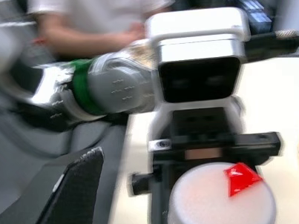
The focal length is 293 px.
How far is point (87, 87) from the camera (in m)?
0.30
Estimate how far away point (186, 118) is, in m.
0.16
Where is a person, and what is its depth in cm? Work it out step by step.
Position in the image: (97, 2)
Endpoints: (28, 7), (168, 7)
Apparent size = 168 − 28 = 140 px
Real size ≈ 45.4 cm
Depth = focal length × real size / apparent size = 293 × 45.4 / 140 = 95.0 cm
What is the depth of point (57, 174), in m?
0.07
